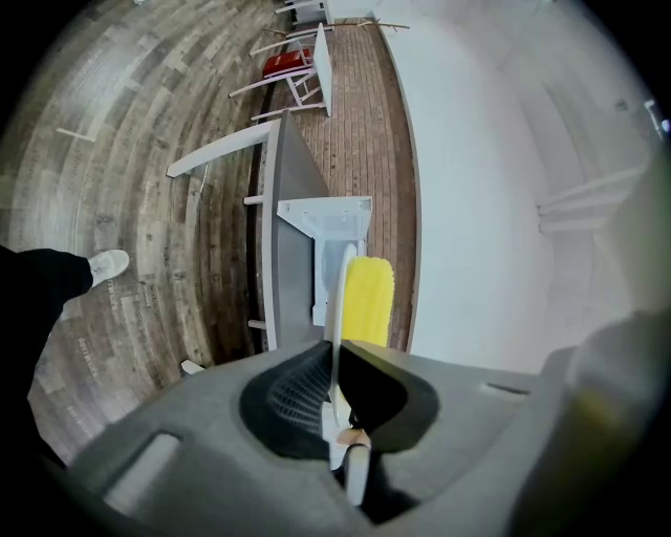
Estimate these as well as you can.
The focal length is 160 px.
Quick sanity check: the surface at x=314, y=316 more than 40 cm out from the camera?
Yep
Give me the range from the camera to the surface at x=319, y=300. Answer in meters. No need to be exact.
Around 0.77 m
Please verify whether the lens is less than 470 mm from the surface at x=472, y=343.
Nope
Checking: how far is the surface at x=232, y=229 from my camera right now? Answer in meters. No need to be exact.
Around 1.11 m
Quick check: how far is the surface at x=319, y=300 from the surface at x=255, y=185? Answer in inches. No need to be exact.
Around 48 in
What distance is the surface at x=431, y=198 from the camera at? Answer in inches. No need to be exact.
Around 38 in
